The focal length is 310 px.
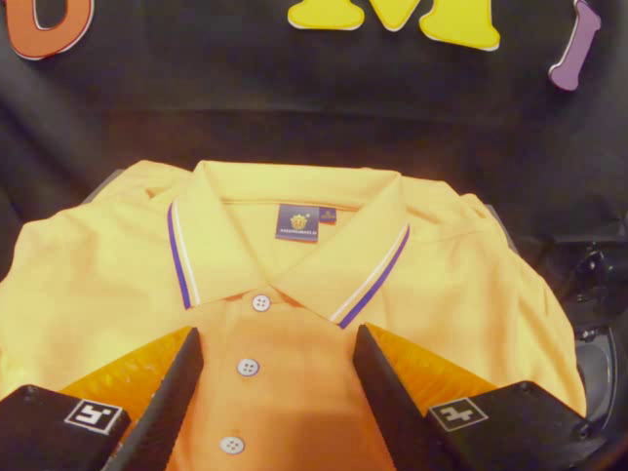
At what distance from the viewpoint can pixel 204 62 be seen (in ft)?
1.385

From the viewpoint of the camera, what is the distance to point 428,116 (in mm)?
509

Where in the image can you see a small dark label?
(299, 222)

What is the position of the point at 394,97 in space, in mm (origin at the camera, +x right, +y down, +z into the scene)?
(145, -270, 481)

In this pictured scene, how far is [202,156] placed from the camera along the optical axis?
0.562 meters

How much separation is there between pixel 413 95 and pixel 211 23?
370mm

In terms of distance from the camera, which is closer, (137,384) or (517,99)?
(137,384)

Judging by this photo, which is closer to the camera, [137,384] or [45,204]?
[137,384]

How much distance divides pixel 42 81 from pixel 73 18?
7.10 inches

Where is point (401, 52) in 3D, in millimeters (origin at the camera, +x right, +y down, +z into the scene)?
(154, -338, 416)

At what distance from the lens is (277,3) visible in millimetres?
350

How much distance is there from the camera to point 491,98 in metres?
0.474

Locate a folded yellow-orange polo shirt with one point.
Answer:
(274, 329)

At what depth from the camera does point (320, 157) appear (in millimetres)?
572

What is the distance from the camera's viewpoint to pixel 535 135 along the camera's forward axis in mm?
529

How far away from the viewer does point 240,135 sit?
531mm

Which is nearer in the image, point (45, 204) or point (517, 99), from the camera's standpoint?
point (517, 99)

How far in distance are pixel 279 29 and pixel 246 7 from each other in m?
0.071

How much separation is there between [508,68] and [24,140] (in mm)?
1079
